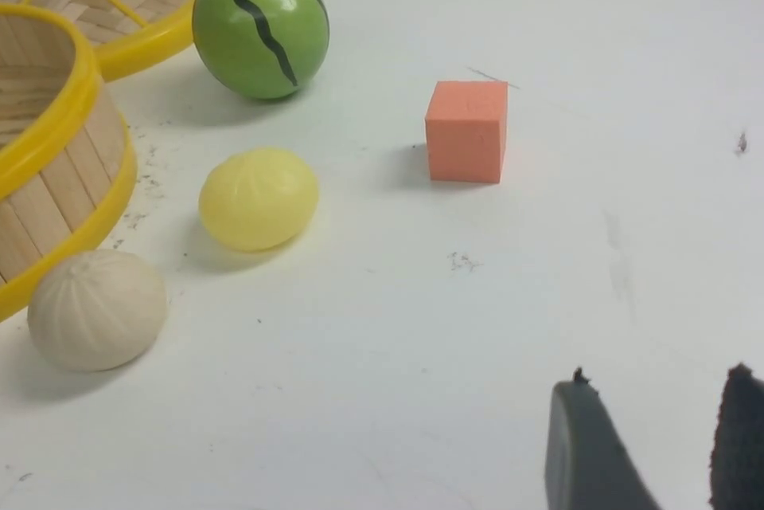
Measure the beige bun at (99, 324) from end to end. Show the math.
Real size ≈ 4.7 cm
Endpoints: (87, 251), (107, 369)
Size in the image = √((107 - 87)² + (369 - 251)²) = 120 px
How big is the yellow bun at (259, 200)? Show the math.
Real size ≈ 5.3 cm
Endpoints: (209, 234), (309, 167)
Size in the image = √((309 - 209)² + (234 - 167)²) = 120 px
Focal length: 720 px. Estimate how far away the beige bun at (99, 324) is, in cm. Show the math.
Distance from the camera = focal length × real size / size in the image = 720 × 4.7 / 120 = 28.2 cm
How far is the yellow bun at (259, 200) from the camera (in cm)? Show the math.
Distance from the camera = focal length × real size / size in the image = 720 × 5.3 / 120 = 31.8 cm
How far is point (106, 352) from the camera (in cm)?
27.6
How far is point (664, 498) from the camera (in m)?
0.218
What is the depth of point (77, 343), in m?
0.272
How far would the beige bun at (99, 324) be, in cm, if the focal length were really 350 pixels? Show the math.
Distance from the camera = focal length × real size / size in the image = 350 × 4.7 / 120 = 13.7 cm
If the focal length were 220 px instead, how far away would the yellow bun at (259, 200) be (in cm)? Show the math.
Distance from the camera = focal length × real size / size in the image = 220 × 5.3 / 120 = 9.7 cm
